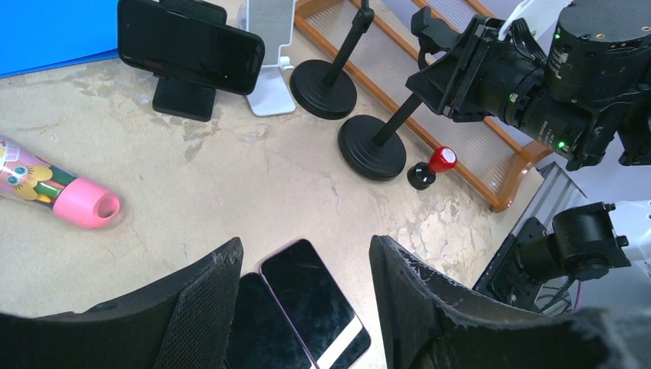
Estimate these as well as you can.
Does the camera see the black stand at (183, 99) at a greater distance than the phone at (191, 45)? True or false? True
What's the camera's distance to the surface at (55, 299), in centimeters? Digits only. 28.7
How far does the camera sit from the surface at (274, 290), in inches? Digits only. 14.0
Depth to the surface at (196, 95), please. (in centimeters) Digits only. 42.4
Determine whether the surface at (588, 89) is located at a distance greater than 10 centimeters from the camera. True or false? True
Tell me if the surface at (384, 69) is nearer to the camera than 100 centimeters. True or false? True
